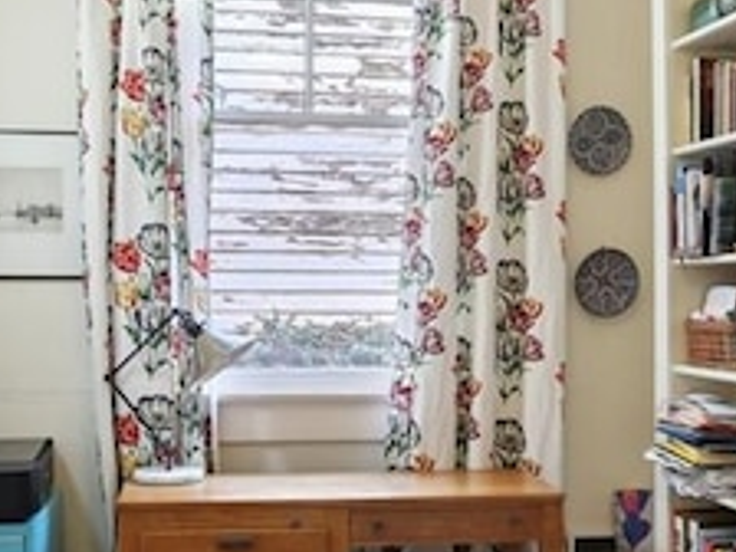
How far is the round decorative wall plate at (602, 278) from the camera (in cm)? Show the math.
Opposite edges: (606, 246), (606, 319)
Actual size ≈ 23.3 cm
Size in pixels = 319 − 246 = 73 px
Focal length ≈ 1030 px
Depth = focal length × actual size / size in pixels = 1030 × 23.3 / 73 = 328.8 cm
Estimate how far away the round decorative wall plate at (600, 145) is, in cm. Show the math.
Opposite edges: (600, 104), (600, 178)
Actual size ≈ 23.5 cm
Size in pixels = 178 − 104 = 74 px
Depth = focal length × actual size / size in pixels = 1030 × 23.5 / 74 = 327.1 cm
